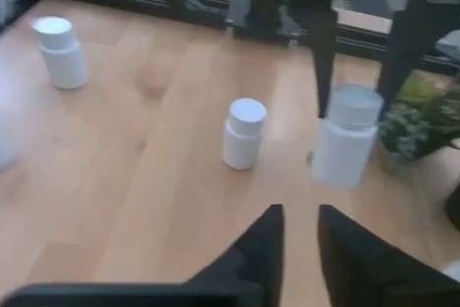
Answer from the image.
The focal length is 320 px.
to reach the white bottle @ (244, 123) do the jaws go right? True or false?
=> False
